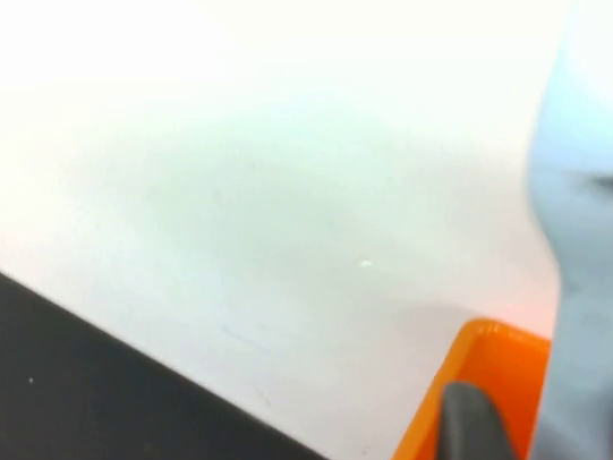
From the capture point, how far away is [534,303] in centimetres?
22.4

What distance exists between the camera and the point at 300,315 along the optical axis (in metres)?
0.283

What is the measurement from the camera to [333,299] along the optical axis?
269mm

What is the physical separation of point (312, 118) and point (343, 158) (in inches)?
0.68

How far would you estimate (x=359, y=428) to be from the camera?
293mm

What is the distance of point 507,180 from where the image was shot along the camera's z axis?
20.9 centimetres

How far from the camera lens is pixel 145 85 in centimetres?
27.1

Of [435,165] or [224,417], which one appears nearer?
[435,165]

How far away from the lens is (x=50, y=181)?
0.331 meters

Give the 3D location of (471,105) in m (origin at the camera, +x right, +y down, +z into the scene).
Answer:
(0.048, -0.036, 0.204)

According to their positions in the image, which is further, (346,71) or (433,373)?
(433,373)

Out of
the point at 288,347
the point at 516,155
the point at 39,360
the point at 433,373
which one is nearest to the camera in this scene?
the point at 516,155

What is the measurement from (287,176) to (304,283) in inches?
1.84

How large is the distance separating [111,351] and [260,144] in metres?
0.163

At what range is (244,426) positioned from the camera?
32.4 cm

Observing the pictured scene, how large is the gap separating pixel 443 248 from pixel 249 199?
0.260ft

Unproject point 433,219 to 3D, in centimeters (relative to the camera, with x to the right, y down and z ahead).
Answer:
(4.2, -0.4, 23.1)
